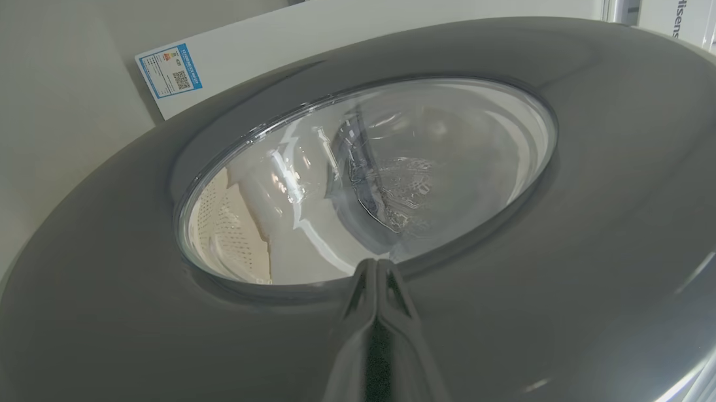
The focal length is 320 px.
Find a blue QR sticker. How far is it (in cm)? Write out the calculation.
Position in the image: (170, 75)
Edges: (161, 50), (177, 94)
Size in pixels = sqrt((177 - 161)**2 + (94 - 50)**2) = 47 px
Real size ~ 7.0 cm
Distance from the camera = focal length * real size / size in pixels = 320 * 7.0 / 47 = 47.7 cm
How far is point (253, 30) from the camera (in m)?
0.45
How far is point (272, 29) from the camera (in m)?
0.44
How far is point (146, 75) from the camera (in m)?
0.53
